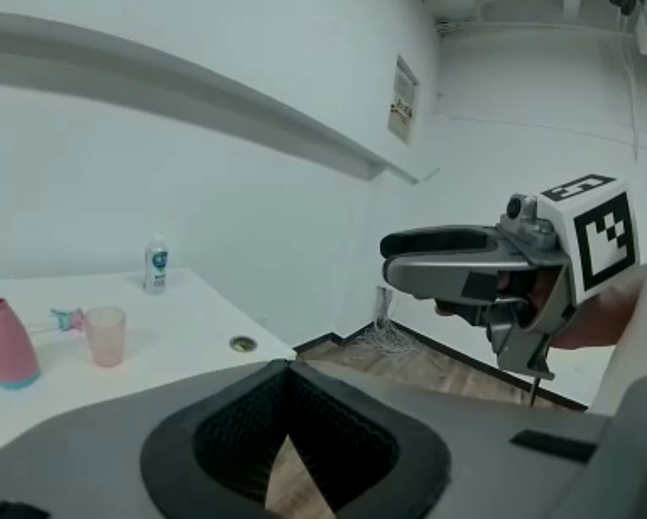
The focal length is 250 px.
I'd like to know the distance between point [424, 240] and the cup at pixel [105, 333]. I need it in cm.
50 cm.
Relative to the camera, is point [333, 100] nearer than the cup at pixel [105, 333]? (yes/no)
No.
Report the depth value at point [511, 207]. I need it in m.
0.20 m.
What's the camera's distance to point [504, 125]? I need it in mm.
1820 mm.
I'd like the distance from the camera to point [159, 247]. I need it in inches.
25 in.
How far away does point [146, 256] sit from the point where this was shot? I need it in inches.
25 in.
